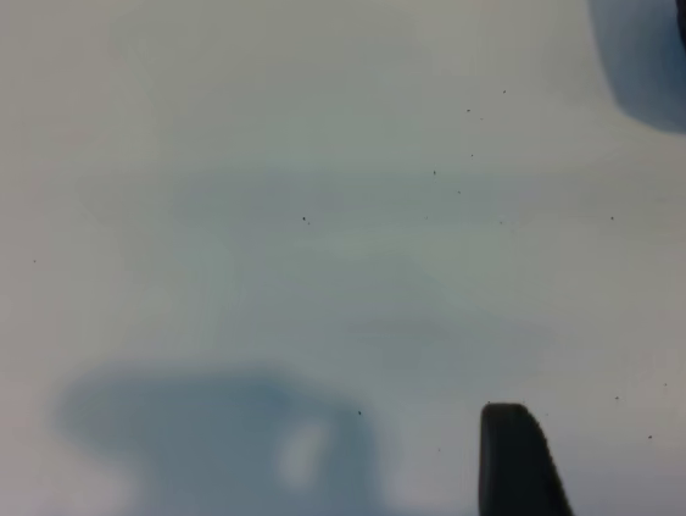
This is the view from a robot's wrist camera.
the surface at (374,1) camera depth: 17.7 inches
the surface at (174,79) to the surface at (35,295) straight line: 6.5 inches
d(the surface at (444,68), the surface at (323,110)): 3.4 inches
